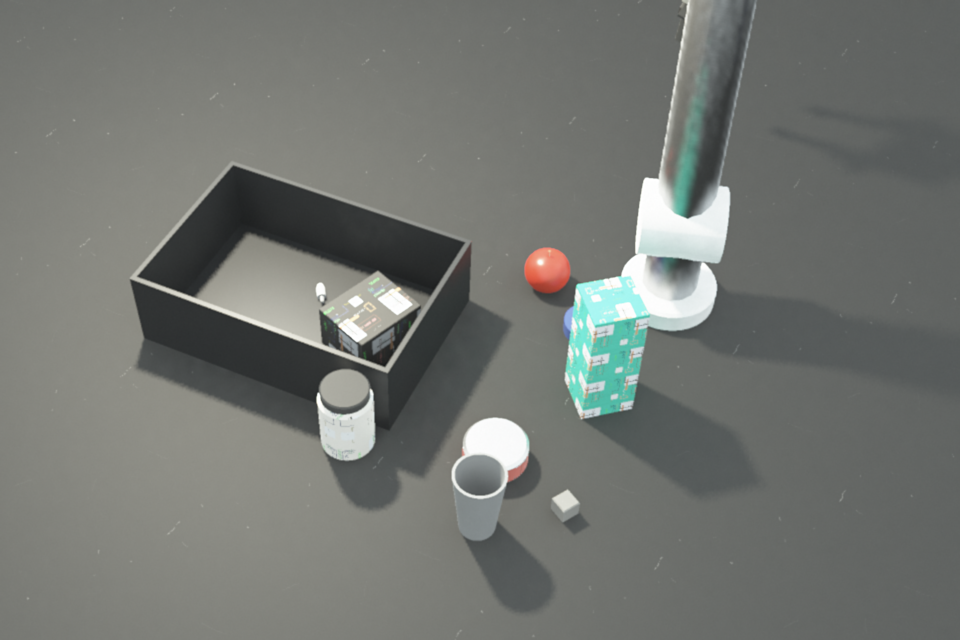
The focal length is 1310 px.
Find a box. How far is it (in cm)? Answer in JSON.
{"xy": [369, 319], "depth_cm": 175.5}
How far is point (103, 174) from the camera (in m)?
2.04
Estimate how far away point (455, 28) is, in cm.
232.3
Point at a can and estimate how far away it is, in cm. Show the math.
Position in the image: (499, 443)
Edges: (469, 428), (527, 461)
Size in pixels = √((527 − 469)² + (461 − 428)²) = 67 px
True size ≈ 8.8 cm
Distance = focal length × true size ÷ size in pixels = 1310 × 8.8 ÷ 67 = 172.1 cm
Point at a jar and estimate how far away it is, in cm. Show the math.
Position in the image: (346, 414)
Edges: (343, 369), (349, 459)
Size in pixels = √((349 − 343)² + (459 − 369)²) = 90 px
True size ≈ 12.0 cm
Distance = focal length × true size ÷ size in pixels = 1310 × 12.0 ÷ 90 = 174.7 cm
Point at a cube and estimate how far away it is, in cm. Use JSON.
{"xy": [565, 506], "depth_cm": 162.3}
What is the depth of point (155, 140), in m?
2.10
